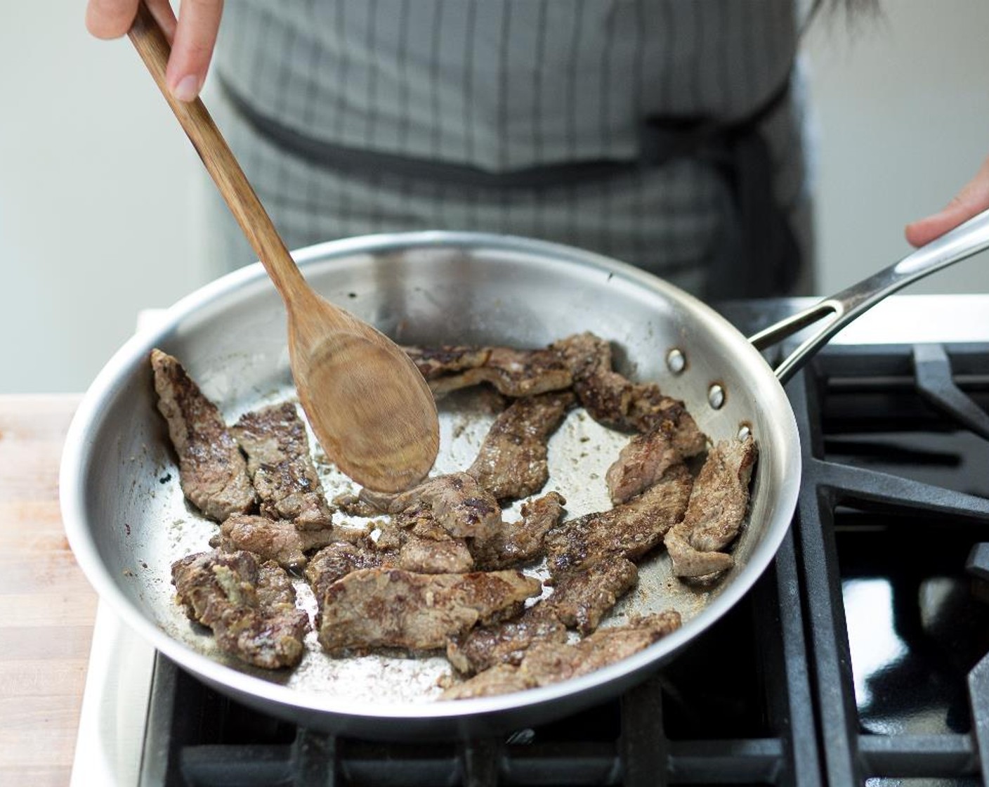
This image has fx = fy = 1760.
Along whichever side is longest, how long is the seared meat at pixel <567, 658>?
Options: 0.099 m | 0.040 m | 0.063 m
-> 0.099 m
